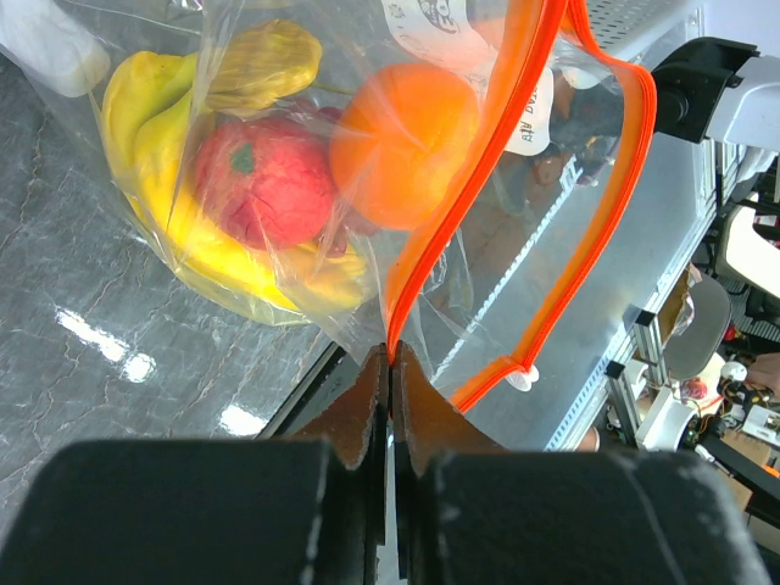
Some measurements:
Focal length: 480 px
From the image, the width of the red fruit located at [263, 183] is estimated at 6cm.
